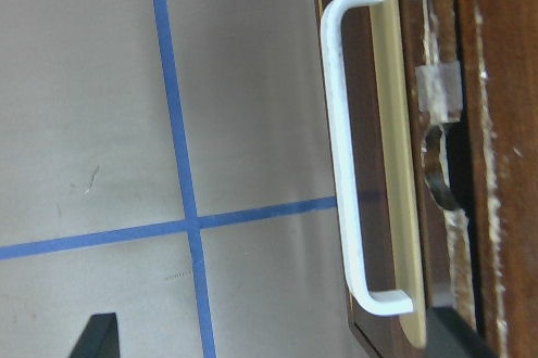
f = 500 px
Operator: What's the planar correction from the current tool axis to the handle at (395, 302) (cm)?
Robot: The gripper should go 7.1 centimetres right and 3.6 centimetres down.
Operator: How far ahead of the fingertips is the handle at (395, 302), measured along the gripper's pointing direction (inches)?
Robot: Estimated 3.7 inches.
